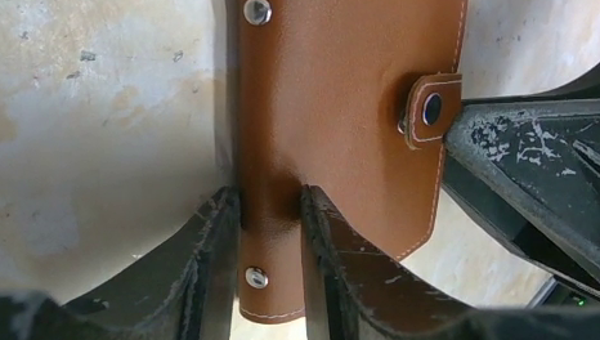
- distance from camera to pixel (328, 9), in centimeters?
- 13.6 centimeters
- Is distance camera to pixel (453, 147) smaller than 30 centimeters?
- yes
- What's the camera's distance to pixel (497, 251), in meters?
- 0.326 meters
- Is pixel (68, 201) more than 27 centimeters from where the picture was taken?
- no
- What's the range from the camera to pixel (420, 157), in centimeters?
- 18.4 centimeters
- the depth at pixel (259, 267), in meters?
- 0.155 meters
